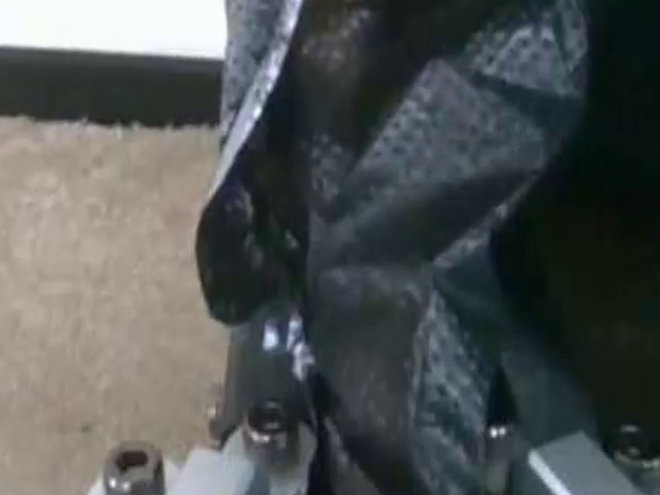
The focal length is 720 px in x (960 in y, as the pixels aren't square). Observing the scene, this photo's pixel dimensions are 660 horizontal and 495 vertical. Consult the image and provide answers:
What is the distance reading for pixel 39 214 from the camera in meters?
0.54

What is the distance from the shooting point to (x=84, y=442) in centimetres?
47.2

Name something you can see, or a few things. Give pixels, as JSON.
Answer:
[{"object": "bag", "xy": [405, 251]}]

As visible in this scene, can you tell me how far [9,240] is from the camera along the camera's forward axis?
52.1cm

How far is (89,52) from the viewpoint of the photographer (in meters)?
0.54

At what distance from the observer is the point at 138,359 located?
1.656ft

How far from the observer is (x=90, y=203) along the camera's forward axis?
54.9 centimetres

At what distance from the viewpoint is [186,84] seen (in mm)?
573

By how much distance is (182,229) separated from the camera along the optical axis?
0.56 meters

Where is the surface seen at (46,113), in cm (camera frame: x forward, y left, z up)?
(56.6, 23.0, 8.2)
